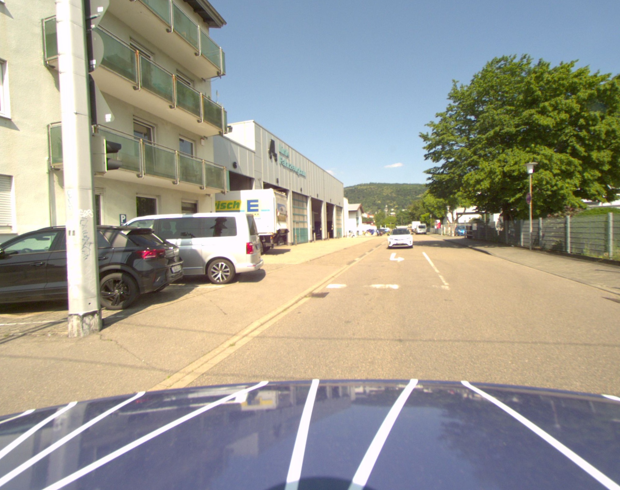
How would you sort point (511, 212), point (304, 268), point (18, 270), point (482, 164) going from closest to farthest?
point (18, 270), point (304, 268), point (482, 164), point (511, 212)

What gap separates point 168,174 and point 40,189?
3432 mm

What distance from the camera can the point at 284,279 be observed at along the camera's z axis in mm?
9564

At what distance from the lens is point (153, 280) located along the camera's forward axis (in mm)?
5440

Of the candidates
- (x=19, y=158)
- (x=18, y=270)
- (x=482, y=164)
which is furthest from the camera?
(x=482, y=164)

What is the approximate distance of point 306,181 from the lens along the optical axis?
28666mm

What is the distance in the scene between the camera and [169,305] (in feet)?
20.5

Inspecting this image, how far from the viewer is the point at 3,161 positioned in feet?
22.9

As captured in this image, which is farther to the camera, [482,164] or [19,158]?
[482,164]

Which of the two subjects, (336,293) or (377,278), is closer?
(336,293)

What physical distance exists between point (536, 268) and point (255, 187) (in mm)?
15299

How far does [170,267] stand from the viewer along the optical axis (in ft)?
20.2

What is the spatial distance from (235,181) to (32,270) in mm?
15222

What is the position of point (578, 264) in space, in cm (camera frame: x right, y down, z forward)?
(980, 72, 1037)

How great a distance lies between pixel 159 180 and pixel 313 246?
54.9 feet

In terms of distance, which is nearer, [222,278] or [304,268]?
[222,278]

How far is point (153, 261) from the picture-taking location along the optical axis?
5.42m

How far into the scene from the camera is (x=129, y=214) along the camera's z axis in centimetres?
1014

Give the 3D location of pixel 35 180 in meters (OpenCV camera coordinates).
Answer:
(-7.06, -1.67, 7.58)

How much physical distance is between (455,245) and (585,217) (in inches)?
536

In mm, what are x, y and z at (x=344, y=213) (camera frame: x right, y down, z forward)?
(5651, -5065, 46286)

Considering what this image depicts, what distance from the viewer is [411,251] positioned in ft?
64.3

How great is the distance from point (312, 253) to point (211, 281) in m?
11.4
